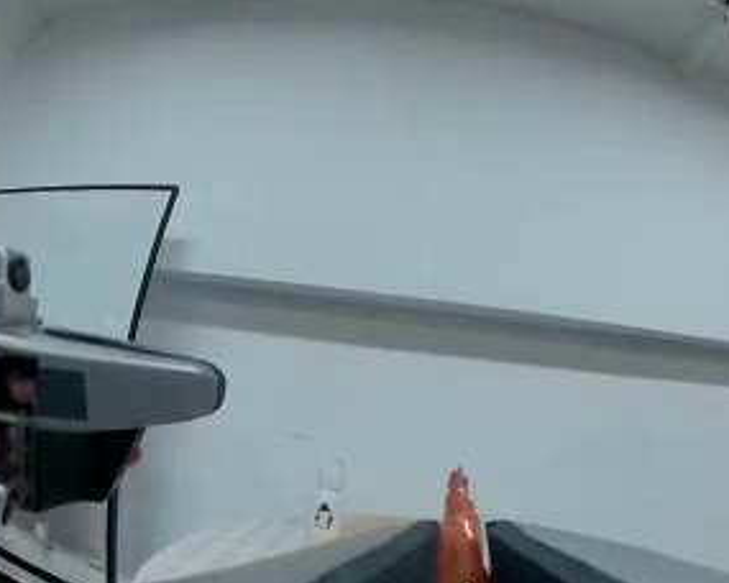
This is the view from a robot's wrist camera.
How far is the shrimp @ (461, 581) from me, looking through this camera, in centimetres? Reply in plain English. The camera is separated from the shrimp @ (461, 581) by 9.0 cm.
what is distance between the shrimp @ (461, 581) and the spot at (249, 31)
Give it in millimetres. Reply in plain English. In the real scene, the shrimp @ (461, 581) and the spot at (249, 31) are separated by 2286 mm, point to point.
